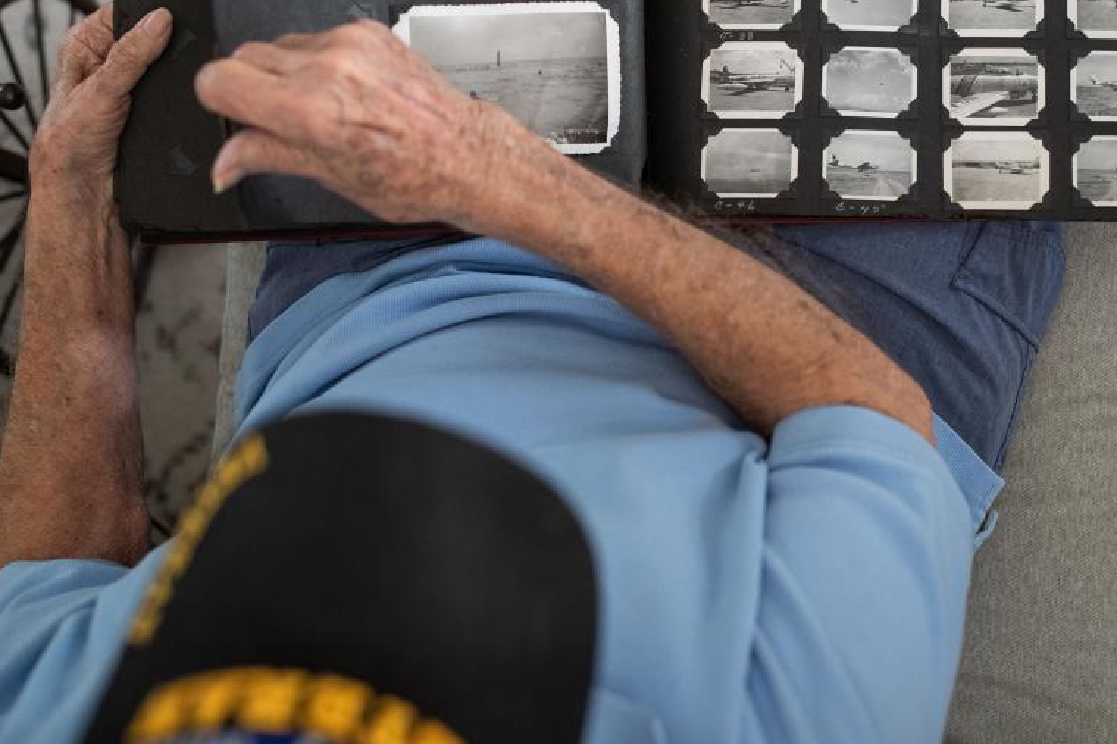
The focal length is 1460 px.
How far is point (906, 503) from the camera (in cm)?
67.3
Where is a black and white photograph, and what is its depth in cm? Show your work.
Position in the image: (529, 65)
Edges: (403, 15), (618, 100)
Size in pixels = sqrt((618 - 403)^2 + (100 - 15)^2) = 231 px
Actual size: about 12.9 cm
Depth = focal length * actual size / size in pixels = 1460 * 12.9 / 231 = 81.5 cm
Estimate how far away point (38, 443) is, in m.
0.869
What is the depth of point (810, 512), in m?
0.657
